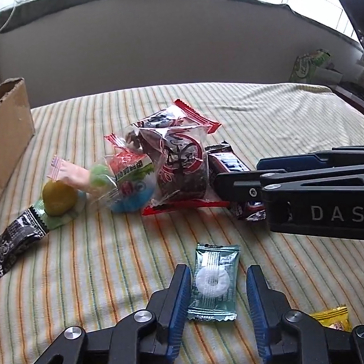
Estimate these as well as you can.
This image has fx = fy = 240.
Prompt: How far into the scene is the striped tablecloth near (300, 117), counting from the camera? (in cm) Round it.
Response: About 30 cm

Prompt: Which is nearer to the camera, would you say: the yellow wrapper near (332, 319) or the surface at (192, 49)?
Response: The yellow wrapper near (332, 319)

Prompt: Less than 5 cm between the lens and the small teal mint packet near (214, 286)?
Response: No

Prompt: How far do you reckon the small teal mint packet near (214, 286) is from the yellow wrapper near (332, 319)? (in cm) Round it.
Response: About 7 cm

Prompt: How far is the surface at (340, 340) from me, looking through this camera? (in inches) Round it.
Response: About 2 in

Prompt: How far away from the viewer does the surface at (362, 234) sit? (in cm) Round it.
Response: About 6 cm

